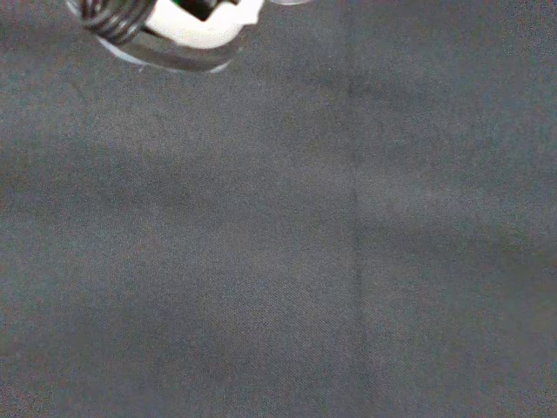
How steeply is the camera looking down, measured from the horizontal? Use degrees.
Approximately 60 deg.
